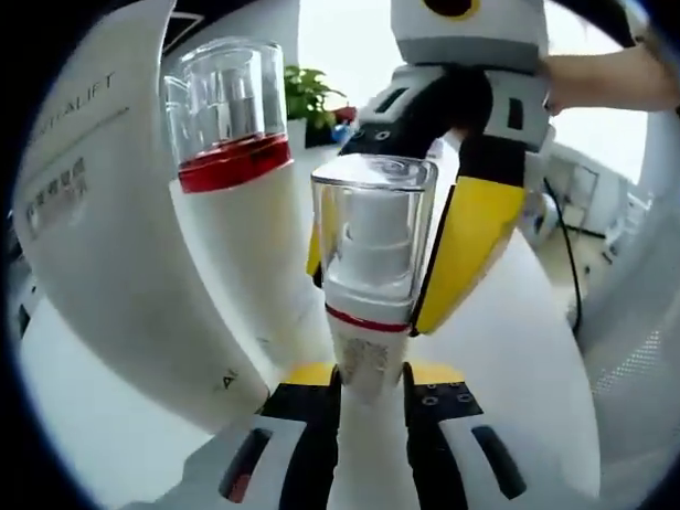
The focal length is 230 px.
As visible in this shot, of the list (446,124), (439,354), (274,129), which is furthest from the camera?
(439,354)

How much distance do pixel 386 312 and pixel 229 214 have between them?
5.7cm

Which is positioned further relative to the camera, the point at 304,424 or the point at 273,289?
the point at 273,289

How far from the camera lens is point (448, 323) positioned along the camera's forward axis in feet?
0.510

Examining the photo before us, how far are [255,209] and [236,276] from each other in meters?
0.027

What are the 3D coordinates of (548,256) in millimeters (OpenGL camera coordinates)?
(1594, 4, -1276)

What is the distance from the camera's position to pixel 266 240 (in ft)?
0.263

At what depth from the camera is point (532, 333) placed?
0.427 feet

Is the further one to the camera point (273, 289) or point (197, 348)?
point (273, 289)

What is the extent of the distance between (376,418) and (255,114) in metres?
0.154

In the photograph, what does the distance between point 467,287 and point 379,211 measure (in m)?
0.033

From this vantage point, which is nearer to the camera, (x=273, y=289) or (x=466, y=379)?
(x=273, y=289)

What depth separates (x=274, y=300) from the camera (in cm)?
9.4

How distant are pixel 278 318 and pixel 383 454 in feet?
0.298

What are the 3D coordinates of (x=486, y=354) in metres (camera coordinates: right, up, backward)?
(0.099, -0.069, -0.128)

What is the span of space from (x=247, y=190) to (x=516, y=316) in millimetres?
203

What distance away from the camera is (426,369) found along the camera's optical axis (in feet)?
0.292

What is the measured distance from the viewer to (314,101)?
0.695 metres

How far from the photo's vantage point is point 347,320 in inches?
2.63

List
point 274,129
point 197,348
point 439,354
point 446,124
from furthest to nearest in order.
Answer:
1. point 439,354
2. point 446,124
3. point 274,129
4. point 197,348

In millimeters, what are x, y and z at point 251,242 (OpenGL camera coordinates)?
(-31, 4, -77)

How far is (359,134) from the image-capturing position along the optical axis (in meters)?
0.095

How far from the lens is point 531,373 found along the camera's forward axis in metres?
0.105
